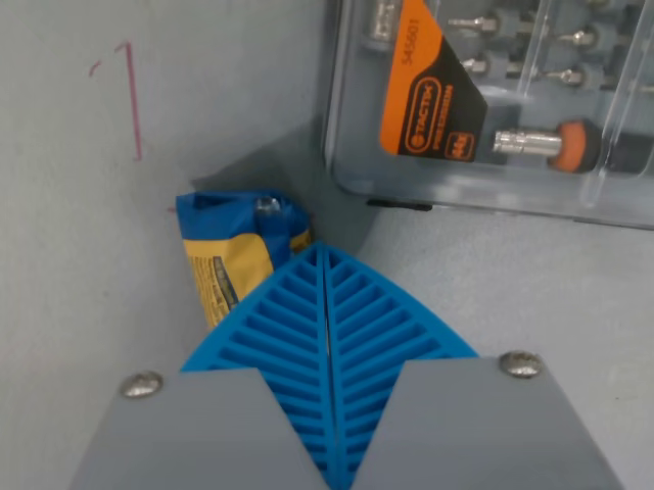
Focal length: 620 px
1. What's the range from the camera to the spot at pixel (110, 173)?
roughly 7.3 inches
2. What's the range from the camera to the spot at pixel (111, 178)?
roughly 7.4 inches
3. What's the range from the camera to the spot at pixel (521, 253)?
roughly 7.8 inches
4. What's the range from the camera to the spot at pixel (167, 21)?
roughly 6.6 inches
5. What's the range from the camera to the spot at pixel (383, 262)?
roughly 7.9 inches
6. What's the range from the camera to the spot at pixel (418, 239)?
roughly 7.7 inches
